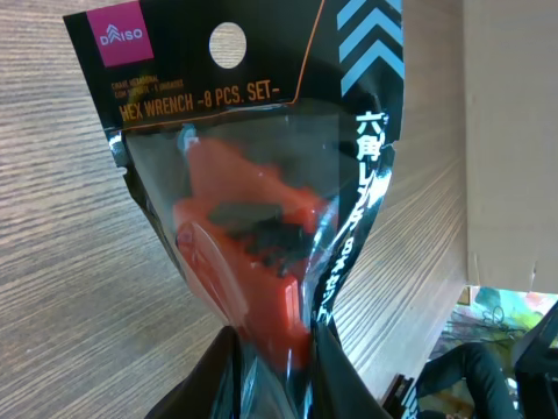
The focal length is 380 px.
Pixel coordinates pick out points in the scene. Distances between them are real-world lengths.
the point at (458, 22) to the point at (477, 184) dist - 288 millimeters
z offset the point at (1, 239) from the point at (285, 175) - 54 millimeters
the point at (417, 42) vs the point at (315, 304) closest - the point at (315, 304)
